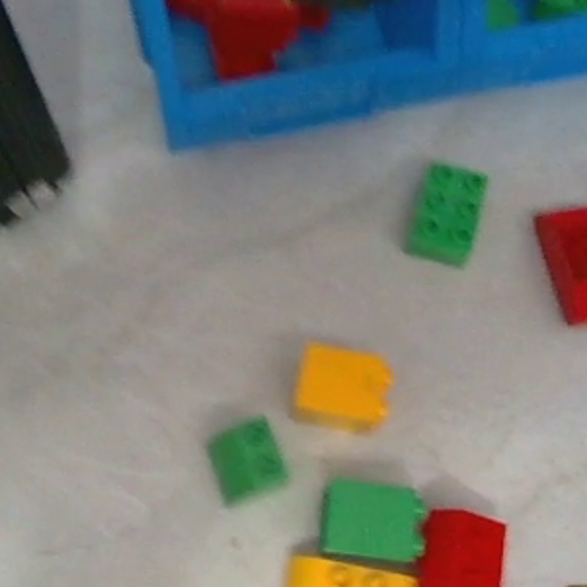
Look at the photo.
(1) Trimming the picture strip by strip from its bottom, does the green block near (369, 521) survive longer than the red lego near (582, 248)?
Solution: No.
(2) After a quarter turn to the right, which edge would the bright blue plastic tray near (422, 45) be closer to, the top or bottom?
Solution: Bottom.
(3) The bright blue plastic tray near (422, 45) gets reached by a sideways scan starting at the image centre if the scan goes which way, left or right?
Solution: Right.
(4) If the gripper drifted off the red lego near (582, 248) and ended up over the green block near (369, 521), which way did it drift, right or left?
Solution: Left.
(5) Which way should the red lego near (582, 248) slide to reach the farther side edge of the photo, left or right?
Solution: Left.
